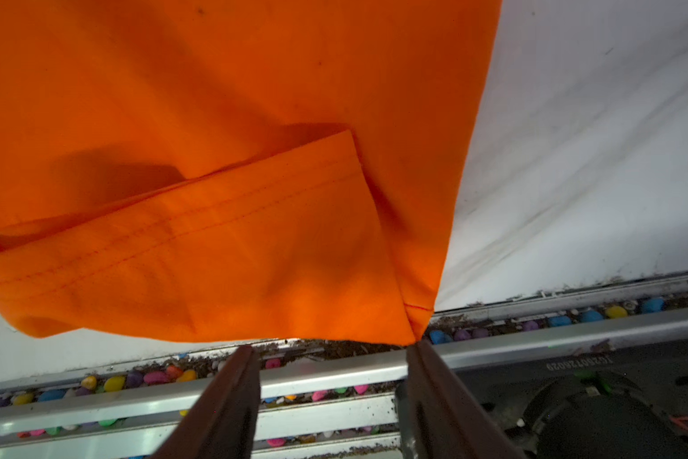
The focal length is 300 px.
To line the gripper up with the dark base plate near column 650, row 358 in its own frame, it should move 6.7 inches right and 2.4 inches down.
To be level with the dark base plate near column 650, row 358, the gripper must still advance 1.8 inches.
